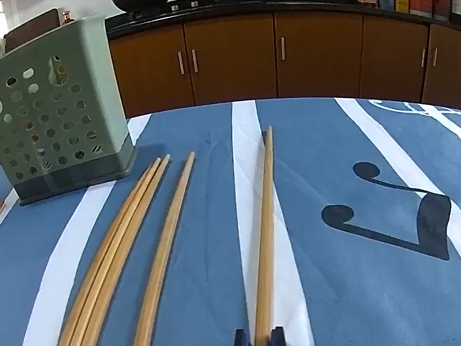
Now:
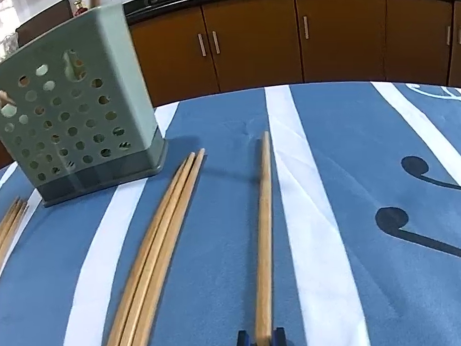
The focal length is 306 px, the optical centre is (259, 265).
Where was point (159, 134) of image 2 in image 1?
[129, 141]
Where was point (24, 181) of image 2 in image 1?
[2, 183]
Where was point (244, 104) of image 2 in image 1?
[211, 115]
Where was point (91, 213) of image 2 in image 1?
[62, 210]
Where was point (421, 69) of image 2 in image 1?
[395, 88]
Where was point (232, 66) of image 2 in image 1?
[209, 85]
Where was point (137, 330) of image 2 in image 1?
[94, 311]
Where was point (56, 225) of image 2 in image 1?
[29, 221]
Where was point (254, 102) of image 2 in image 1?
[221, 114]
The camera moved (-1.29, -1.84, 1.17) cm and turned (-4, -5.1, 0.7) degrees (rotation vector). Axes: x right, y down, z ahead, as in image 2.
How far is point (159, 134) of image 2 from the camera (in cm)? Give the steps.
In image 1: (129, 141)
Lens distortion: too large to triangulate
Depth by eye ≈ 23.9 cm
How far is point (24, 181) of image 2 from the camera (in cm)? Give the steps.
In image 1: (2, 183)
Lens distortion: too large to triangulate
Depth by eye ≈ 28.7 cm
